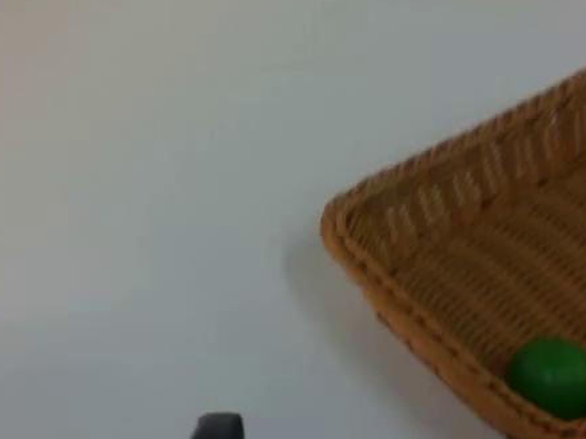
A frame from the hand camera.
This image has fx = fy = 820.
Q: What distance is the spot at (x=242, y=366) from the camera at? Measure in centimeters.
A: ~46.5cm
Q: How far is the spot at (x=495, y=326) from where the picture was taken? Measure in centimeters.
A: ~48.0cm
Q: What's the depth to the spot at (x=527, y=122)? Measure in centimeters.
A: ~52.1cm
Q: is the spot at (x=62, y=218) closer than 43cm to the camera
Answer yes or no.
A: no
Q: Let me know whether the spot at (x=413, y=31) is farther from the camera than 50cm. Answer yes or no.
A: yes
